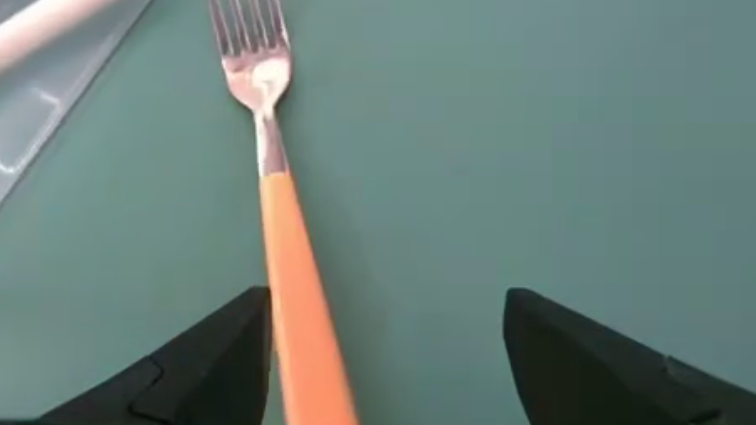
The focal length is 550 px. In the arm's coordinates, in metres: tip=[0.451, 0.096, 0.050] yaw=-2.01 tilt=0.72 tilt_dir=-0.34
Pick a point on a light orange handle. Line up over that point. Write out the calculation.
Light orange handle: at (299, 311)
Where the gripper would land: (393, 343)
Offset right in the picture: about -0.025 m
Offset up in the picture: about 0.008 m
Picture right, in the arm's axes = (cos(yaw), sin(yaw)) = (cos(-2.01), sin(-2.01)) = (-0.425, -0.905)
Picture up, in the arm's axes = (-sin(yaw), cos(yaw)) = (0.905, -0.425)
Move = offset right * picture right + offset up * picture up = -0.025 * (-0.425, -0.905) + 0.008 * (0.905, -0.425) = (0.018, 0.019) m
New position = tip + move = (0.451, 0.096) + (0.018, 0.019) = (0.469, 0.115) m
Length of the move = sqrt(0.018^2 + 0.019^2) = 0.026 m
Lined up already (within 0.02 m)? 0.026 >= 0.02, so no
